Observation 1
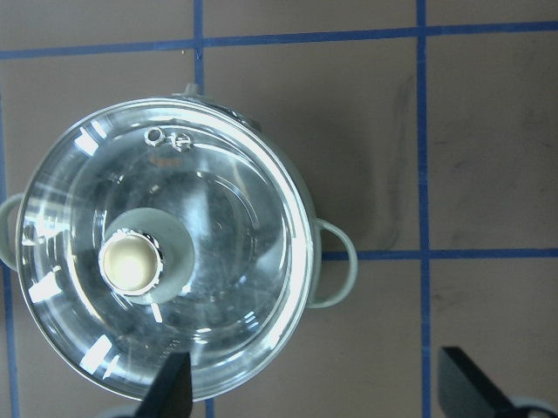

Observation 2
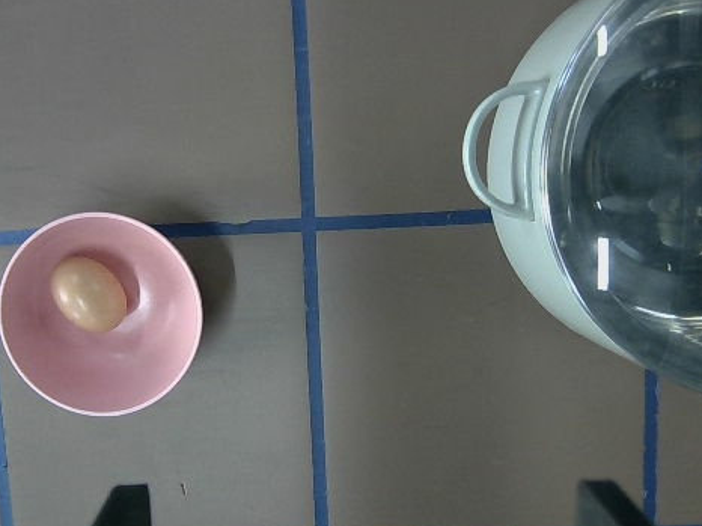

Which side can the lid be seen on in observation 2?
right
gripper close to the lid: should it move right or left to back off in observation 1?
right
